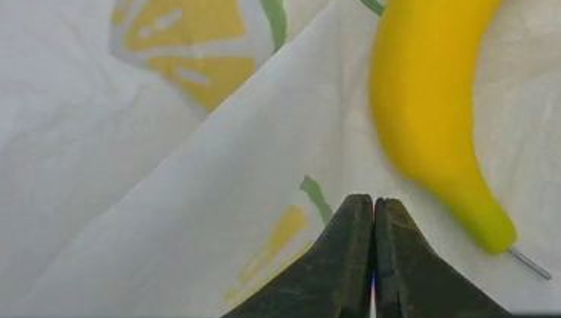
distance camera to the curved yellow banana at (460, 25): 0.217 m
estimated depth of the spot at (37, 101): 0.257 m
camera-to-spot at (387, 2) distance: 0.229 m
